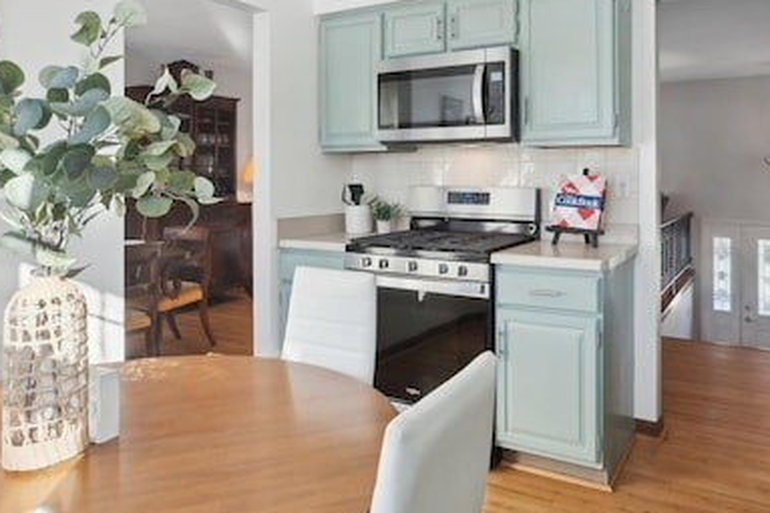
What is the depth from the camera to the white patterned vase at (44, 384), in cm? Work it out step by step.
Edge pixels: (47, 272), (43, 469)
Actual size across the view ≈ 33.4 cm
Apparent size = √((47 - 43)² + (469 - 272)²) = 197 px
Focal length ≈ 580 px
Distance = focal length × actual size / apparent size = 580 × 33.4 / 197 = 98.3 cm
